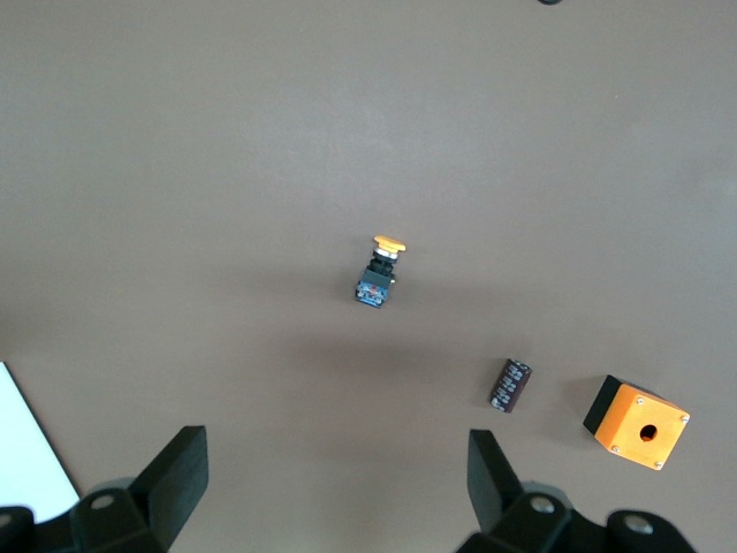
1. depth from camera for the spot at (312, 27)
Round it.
50cm
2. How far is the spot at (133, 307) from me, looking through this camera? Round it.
55cm
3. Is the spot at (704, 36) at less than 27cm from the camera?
no
